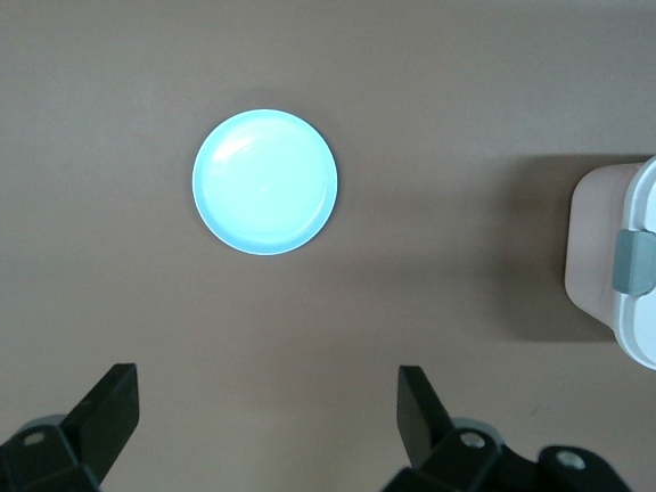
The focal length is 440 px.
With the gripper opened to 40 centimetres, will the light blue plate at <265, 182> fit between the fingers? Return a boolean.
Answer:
true
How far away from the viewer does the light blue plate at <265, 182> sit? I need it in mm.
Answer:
575
